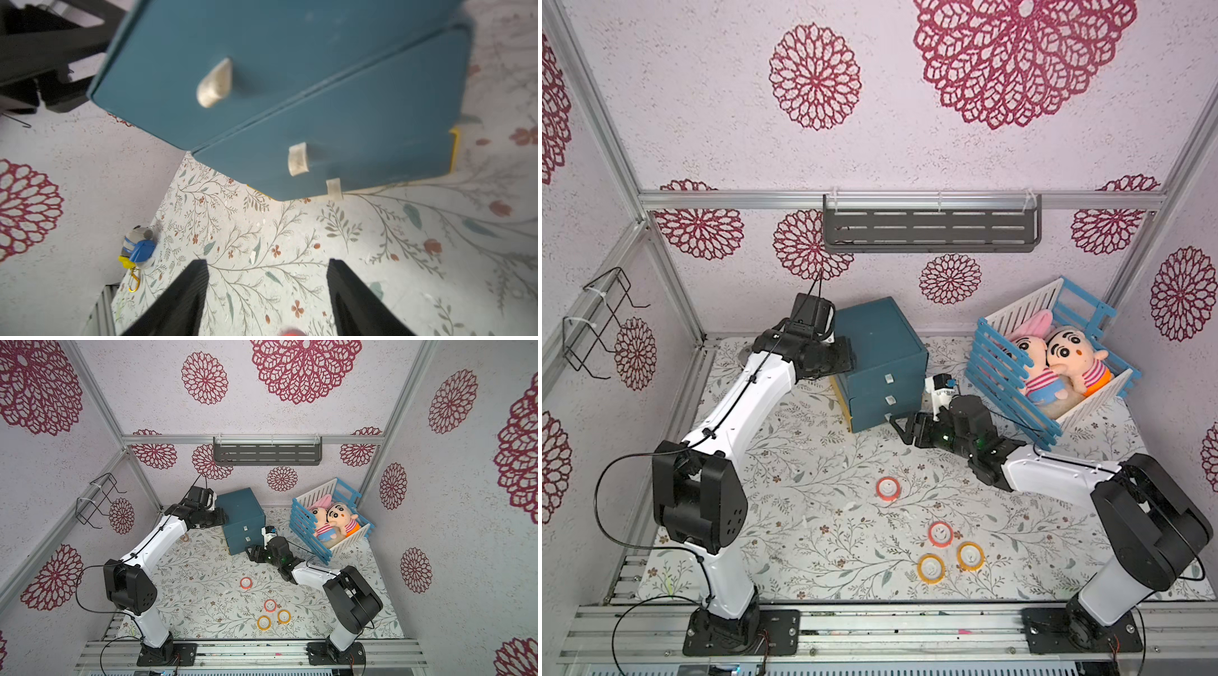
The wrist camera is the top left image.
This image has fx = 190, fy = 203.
**Do we move right or left to line up with the lowest handle seen at (334,190)?**
right

**Estimate how much forward motion is left before the fingertips draw level with the lowest handle seen at (334,190). Measure in centimetres. Just the number.**
9.5

